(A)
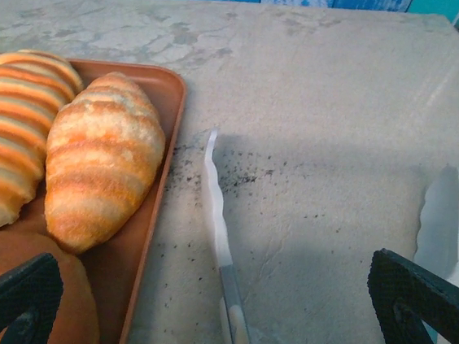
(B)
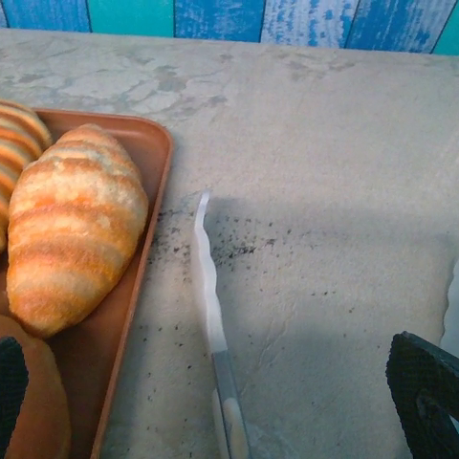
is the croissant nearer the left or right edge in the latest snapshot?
left

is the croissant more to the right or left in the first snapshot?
left

